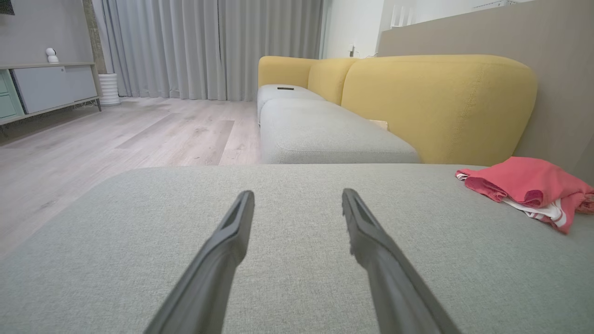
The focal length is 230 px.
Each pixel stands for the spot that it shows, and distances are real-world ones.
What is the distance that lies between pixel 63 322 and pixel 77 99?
284.3cm

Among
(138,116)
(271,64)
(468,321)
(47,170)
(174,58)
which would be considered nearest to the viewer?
(468,321)

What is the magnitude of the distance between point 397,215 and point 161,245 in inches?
13.01

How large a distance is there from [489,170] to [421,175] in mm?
135

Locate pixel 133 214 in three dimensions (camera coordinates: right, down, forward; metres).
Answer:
(-0.238, 0.056, 0.325)

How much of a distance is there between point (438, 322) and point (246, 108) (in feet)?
10.854

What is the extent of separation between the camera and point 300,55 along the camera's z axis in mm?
3627

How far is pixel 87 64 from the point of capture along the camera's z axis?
219.1cm

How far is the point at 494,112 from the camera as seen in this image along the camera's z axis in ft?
2.333

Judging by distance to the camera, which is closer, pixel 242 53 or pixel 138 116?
pixel 138 116

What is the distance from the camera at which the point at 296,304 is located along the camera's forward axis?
0.723 ft

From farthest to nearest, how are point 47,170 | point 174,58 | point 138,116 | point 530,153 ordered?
point 174,58
point 138,116
point 47,170
point 530,153

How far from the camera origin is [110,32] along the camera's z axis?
299.1cm

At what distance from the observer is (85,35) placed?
256.6cm

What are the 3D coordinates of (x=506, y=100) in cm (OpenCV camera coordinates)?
(67.5, -24.5, 69.8)

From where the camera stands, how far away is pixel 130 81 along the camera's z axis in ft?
10.954

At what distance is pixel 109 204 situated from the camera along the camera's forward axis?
350 millimetres

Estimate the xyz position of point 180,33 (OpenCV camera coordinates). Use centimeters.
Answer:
(-167.4, -206.1, 318.5)

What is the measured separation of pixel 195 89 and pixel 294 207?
3.835 meters

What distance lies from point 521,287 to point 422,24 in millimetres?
1553

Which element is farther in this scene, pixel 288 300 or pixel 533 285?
pixel 533 285

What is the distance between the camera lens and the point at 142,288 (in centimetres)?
22.3

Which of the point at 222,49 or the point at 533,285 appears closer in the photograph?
the point at 533,285
